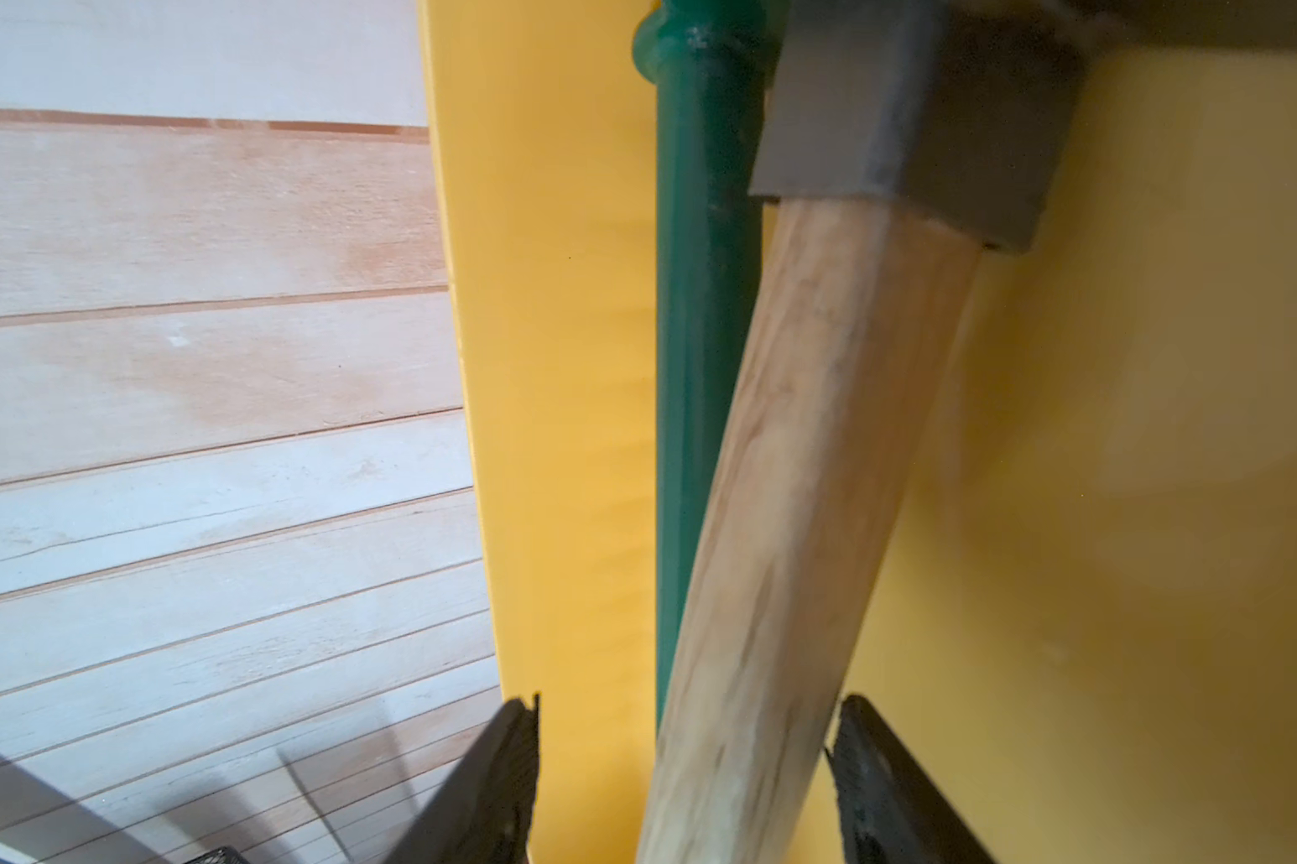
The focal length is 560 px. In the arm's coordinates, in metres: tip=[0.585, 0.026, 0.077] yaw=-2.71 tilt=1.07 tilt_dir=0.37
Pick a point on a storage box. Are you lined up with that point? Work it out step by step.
Storage box: at (1221, 524)
Spot straight below the gripper: (690, 731)
Error right in the image ≈ 0.039 m
Error up in the image ≈ 0.045 m
Image right, in the arm's axes = (cos(yaw), sin(yaw)) = (cos(-2.71), sin(-2.71)) = (-0.908, -0.418)
Image up, in the arm's axes = (-sin(yaw), cos(yaw)) = (0.418, -0.908)
Move = error right * image right + error up * image up = 0.039 * (-0.908, -0.418) + 0.045 * (0.418, -0.908) = (-0.017, -0.057) m
New position = tip + move = (0.585, 0.026) + (-0.017, -0.057) = (0.568, -0.031) m
Distance to move = sqrt((-0.017)^2 + (-0.057)^2) = 0.059 m
Lined up (within 0.02 m)? 0.059 >= 0.02, so no
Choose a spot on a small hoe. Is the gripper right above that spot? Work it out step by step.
Small hoe: at (793, 474)
Spot straight below the gripper: (690, 731)
Error right in the image ≈ 0.008 m
Error up in the image ≈ 0.047 m
Image right, in the arm's axes = (cos(yaw), sin(yaw)) = (cos(-2.71), sin(-2.71)) = (-0.908, -0.418)
Image up, in the arm's axes = (-sin(yaw), cos(yaw)) = (0.418, -0.908)
Move = error right * image right + error up * image up = 0.008 * (-0.908, -0.418) + 0.047 * (0.418, -0.908) = (0.012, -0.046) m
New position = tip + move = (0.585, 0.026) + (0.012, -0.046) = (0.597, -0.020) m
Distance to move = sqrt(0.012^2 + (-0.046)^2) = 0.048 m
Lined up (within 0.02 m)? 0.048 >= 0.02, so no
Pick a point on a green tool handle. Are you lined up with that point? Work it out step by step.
Green tool handle: at (705, 352)
Spot straight below the gripper: (690, 731)
Error right in the image ≈ -0.033 m (measured in the arm's xy plane; from this camera angle, the point appears right of the landing spot)
Error up in the image ≈ 0.049 m
Image right, in the arm's axes = (cos(yaw), sin(yaw)) = (cos(-2.71), sin(-2.71)) = (-0.908, -0.418)
Image up, in the arm's axes = (-sin(yaw), cos(yaw)) = (0.418, -0.908)
Move = error right * image right + error up * image up = -0.033 * (-0.908, -0.418) + 0.049 * (0.418, -0.908) = (0.050, -0.031) m
New position = tip + move = (0.585, 0.026) + (0.050, -0.031) = (0.635, -0.005) m
Distance to move = sqrt(0.050^2 + (-0.031)^2) = 0.059 m
Lined up (within 0.02 m)? 0.059 >= 0.02, so no
